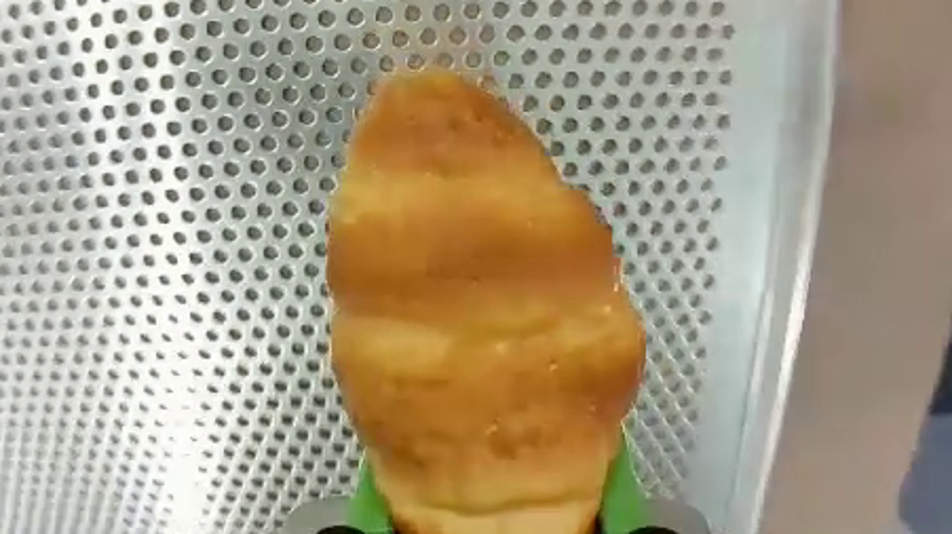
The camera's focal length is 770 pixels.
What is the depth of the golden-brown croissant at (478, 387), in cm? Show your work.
Actual span ≈ 4.4 cm
Endpoints: (354, 418), (643, 347)
Span in pixels = √((643 − 354)² + (418 − 347)²) = 298 px
Depth = focal length × actual span / span in pixels = 770 × 4.4 / 298 = 11.4 cm
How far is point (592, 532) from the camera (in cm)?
11.4
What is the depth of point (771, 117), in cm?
22.9
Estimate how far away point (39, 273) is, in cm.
22.5
